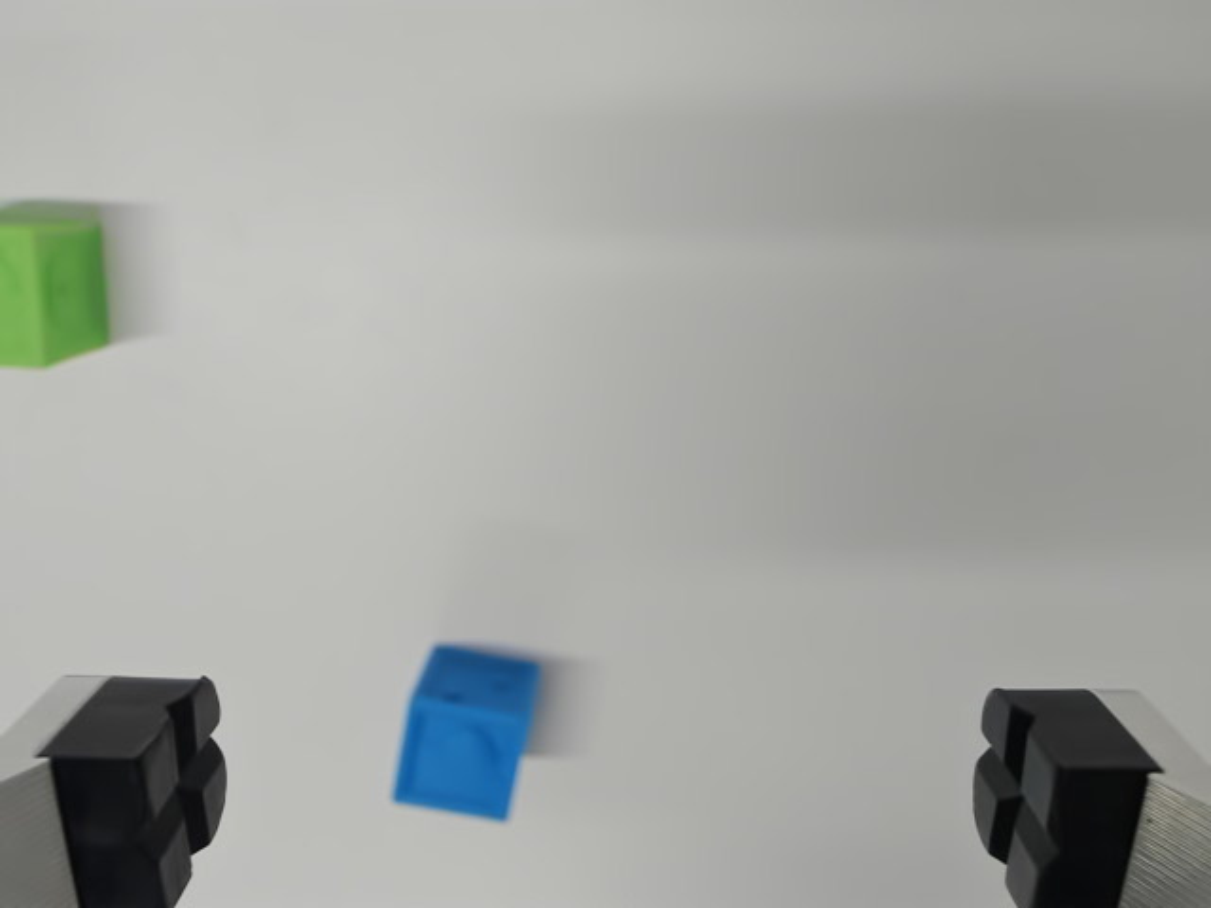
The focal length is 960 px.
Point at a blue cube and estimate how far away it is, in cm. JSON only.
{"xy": [473, 700], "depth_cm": 43.3}
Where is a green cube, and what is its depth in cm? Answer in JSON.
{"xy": [52, 269], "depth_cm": 38.5}
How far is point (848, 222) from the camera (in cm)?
41.5
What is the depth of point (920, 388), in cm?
43.4
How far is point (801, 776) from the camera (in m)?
0.489
